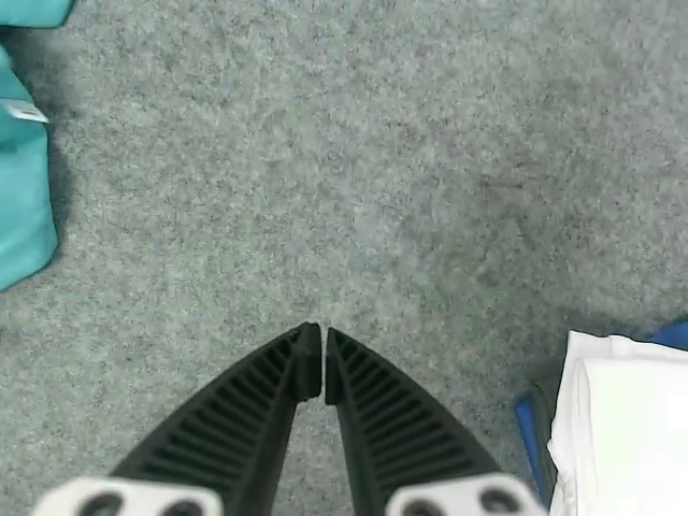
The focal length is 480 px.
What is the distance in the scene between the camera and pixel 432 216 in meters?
0.248

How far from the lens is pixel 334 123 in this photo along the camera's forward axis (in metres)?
0.237

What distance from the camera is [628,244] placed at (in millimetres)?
267

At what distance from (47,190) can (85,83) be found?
0.168 feet

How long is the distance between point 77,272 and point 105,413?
0.222 feet

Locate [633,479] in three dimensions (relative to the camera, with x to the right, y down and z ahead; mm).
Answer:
(124, 98, 215)

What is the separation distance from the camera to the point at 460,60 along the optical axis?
245 mm

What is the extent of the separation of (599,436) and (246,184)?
7.79 inches

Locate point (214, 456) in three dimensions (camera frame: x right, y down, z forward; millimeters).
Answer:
(-24, 35, 85)

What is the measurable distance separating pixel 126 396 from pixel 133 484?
0.177 metres

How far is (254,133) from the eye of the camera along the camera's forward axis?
23.1 centimetres

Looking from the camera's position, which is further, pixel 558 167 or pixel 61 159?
pixel 558 167

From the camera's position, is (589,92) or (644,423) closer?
(644,423)

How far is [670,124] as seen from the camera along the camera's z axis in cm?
26.6

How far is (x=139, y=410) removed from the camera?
23.2cm

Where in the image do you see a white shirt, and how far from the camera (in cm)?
[629, 425], 21.6 cm

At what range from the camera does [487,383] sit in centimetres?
25.9
